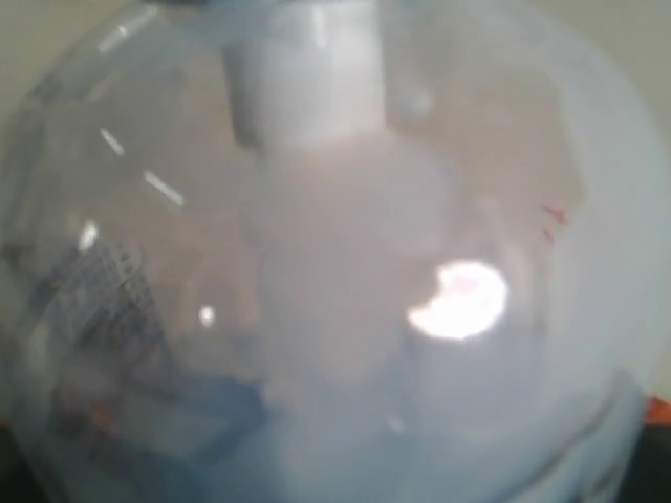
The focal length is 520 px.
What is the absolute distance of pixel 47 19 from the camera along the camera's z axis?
48.8cm

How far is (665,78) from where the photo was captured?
0.942ft

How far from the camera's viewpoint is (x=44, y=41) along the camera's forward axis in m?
0.475
